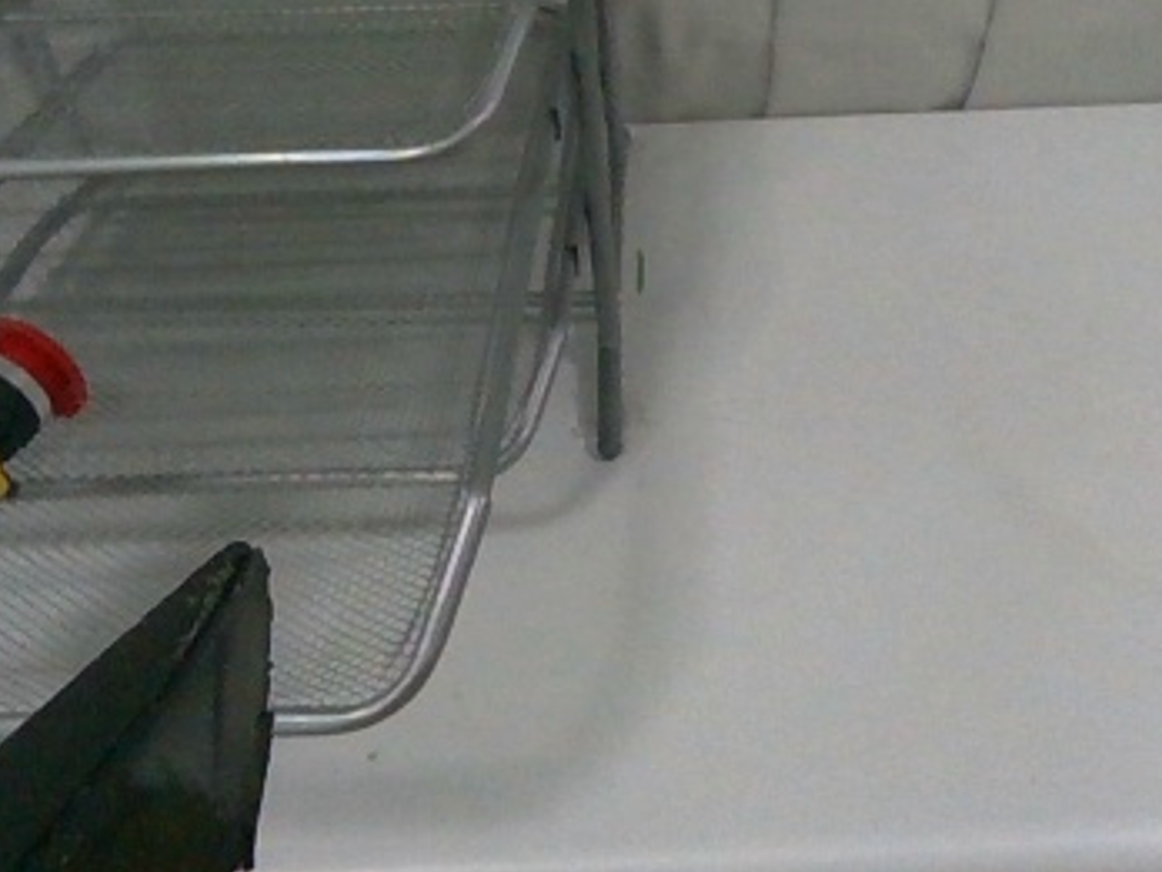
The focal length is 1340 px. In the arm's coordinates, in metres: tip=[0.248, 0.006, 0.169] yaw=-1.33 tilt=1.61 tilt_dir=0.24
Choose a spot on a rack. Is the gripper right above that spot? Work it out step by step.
Rack: at (419, 653)
Where the gripper would land: below the picture
Error right in the picture ≈ -0.064 m
Error up in the picture ≈ 0.140 m
Picture right, in the arm's axes = (cos(yaw), sin(yaw)) = (cos(-1.33), sin(-1.33)) = (0.238, -0.971)
Picture up, in the arm's axes = (-sin(yaw), cos(yaw)) = (0.971, 0.238)
Move = error right × picture right + error up × picture up = -0.064 × (0.238, -0.971) + 0.140 × (0.971, 0.238) = (0.121, 0.095) m
Goal = tip + move = (0.248, 0.006) + (0.121, 0.095) = (0.369, 0.101) m
Length of the move = √(0.121² + 0.095²) = 0.154 m
Lined up (within 0.02 m)? 0.154 ≥ 0.02, so no
